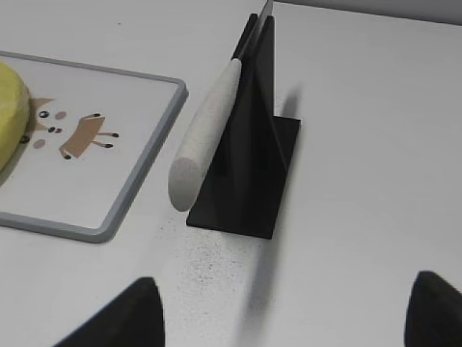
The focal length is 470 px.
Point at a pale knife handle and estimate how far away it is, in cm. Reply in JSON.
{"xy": [191, 163], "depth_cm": 26.8}
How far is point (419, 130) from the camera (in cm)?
50.8
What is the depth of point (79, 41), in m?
0.578
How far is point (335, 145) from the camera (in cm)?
49.0
